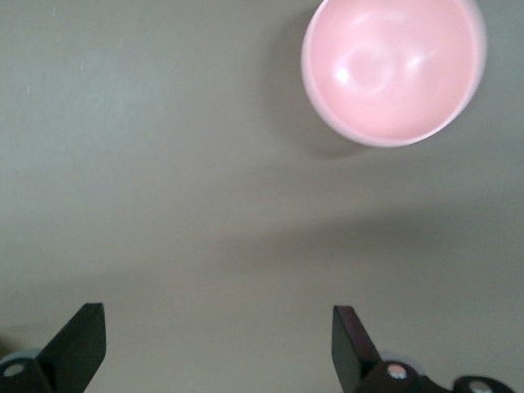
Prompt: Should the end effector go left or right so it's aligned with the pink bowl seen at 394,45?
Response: Right.

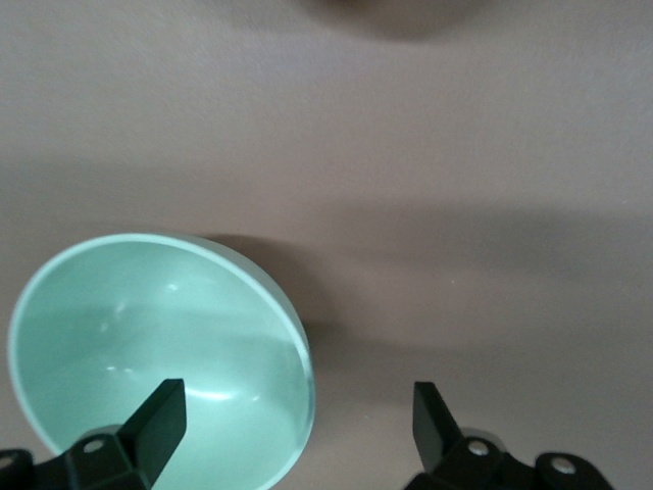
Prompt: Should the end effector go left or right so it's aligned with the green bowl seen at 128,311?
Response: Left.

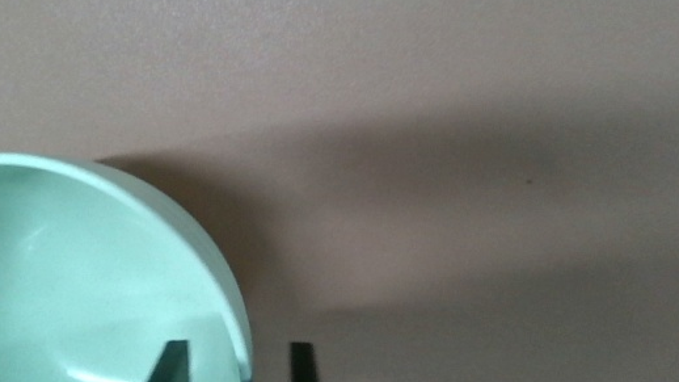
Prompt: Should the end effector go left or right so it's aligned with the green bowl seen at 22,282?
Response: Left.

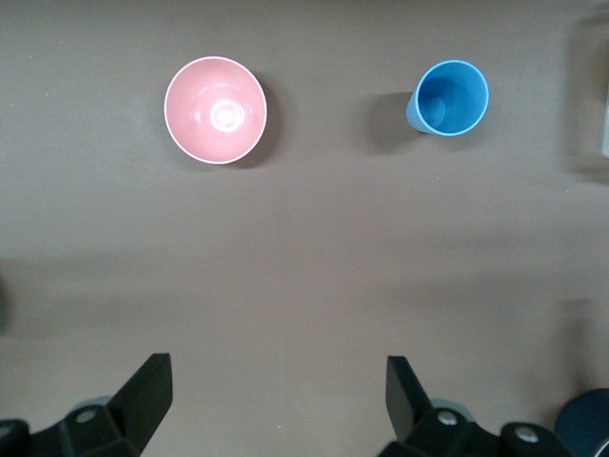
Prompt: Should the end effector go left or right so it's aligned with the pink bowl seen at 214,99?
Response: Left.

